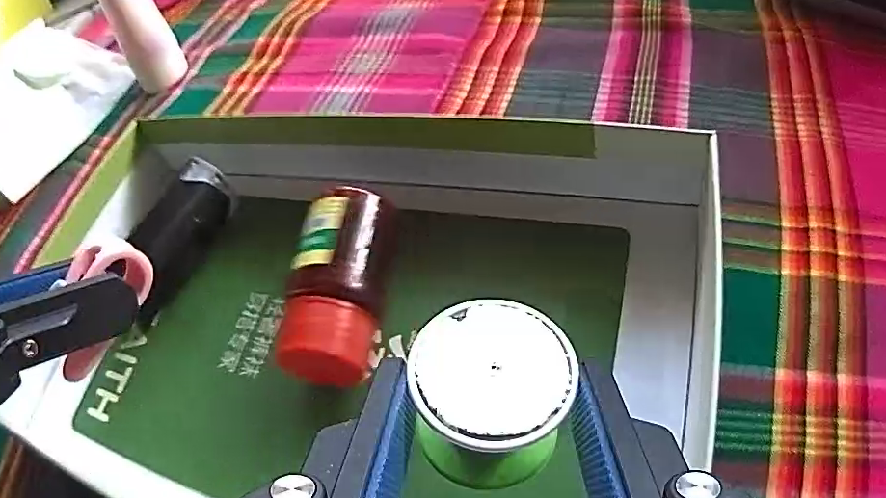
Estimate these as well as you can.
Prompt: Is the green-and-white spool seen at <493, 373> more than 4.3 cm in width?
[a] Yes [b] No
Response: [b] No

